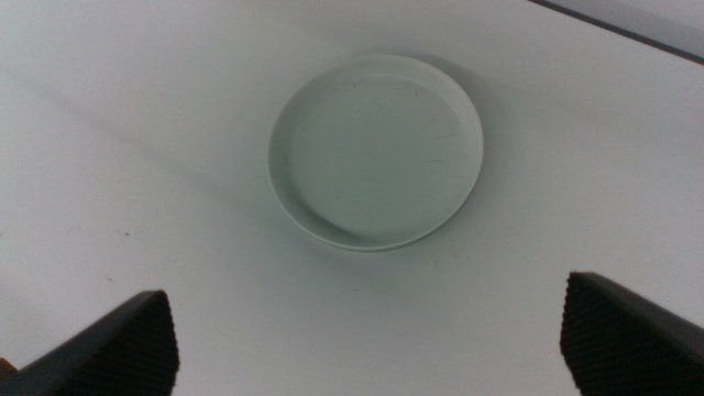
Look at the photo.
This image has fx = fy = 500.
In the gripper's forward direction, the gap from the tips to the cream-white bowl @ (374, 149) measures 33.2 cm.
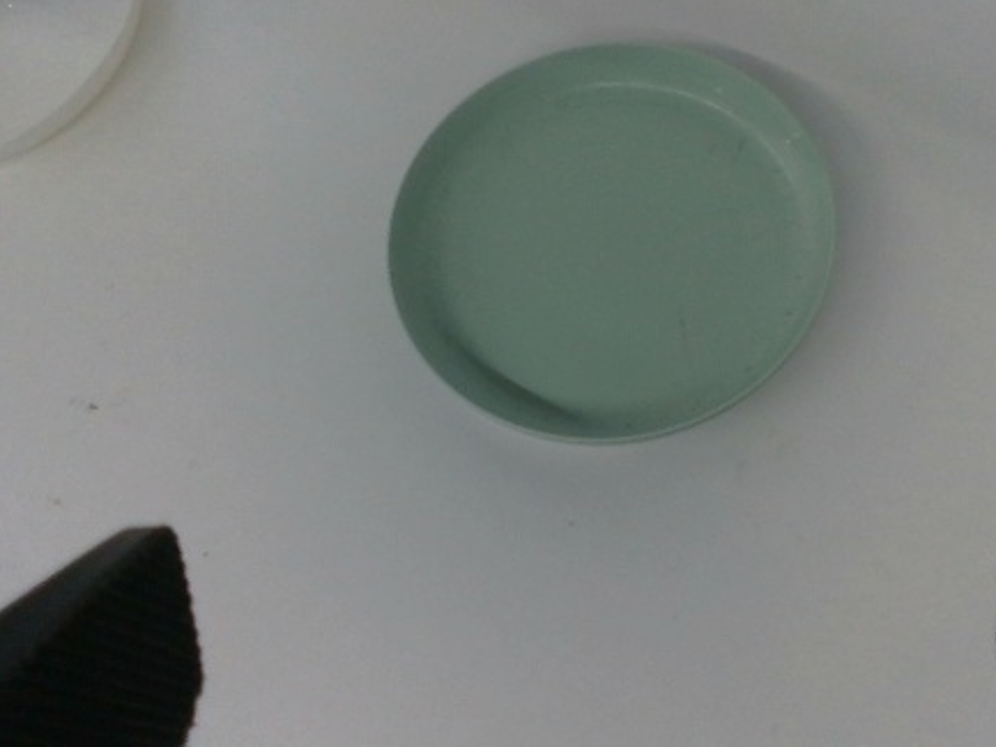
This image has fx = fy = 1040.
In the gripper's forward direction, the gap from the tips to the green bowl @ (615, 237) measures 32.8 cm.
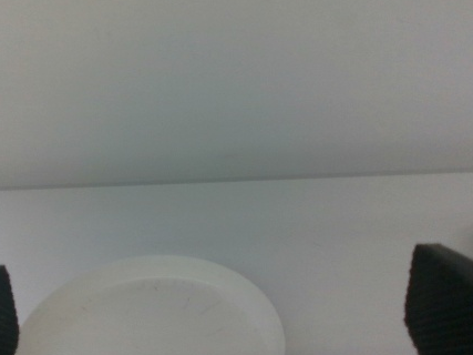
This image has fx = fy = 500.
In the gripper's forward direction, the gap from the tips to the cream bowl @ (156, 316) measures 21.4 cm.
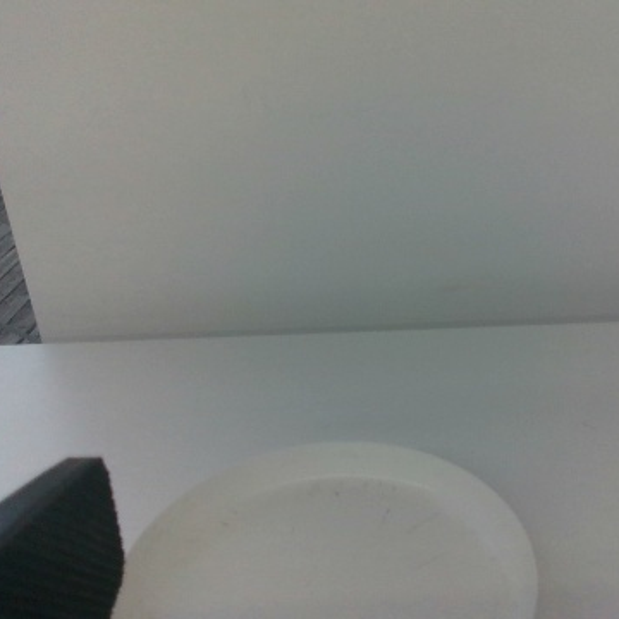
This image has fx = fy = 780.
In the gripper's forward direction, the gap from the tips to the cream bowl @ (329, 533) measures 21.8 cm.
